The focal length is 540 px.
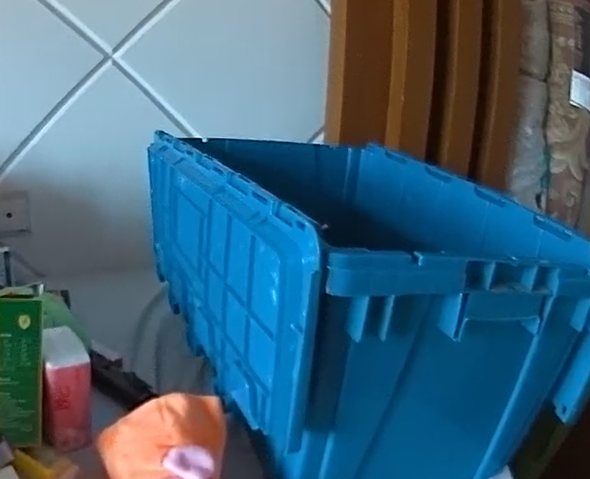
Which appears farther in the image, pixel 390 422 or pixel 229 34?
pixel 229 34

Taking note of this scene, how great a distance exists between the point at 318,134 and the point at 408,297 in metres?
0.836

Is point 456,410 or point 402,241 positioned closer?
point 456,410

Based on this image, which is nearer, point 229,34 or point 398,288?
point 398,288

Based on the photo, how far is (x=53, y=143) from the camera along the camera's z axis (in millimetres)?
916

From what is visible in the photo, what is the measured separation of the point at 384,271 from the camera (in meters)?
0.371

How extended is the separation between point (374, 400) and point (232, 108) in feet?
2.550

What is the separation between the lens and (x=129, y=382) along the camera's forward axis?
626 millimetres

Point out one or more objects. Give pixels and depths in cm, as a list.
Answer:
- open blue crate (381, 322): 39.4 cm
- orange dress (163, 440): 45.1 cm

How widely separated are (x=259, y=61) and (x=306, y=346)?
32.71 inches

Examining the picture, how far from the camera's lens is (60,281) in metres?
0.954

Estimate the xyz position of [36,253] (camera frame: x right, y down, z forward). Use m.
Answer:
(-0.487, 0.014, 0.947)

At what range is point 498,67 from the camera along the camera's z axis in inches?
41.24

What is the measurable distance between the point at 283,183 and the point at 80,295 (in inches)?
16.22

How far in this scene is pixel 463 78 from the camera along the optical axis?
1037 mm

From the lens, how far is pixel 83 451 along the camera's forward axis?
526mm

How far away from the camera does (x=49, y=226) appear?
3.113ft

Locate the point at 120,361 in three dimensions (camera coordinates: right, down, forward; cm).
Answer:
(-23.8, 16.5, 69.3)
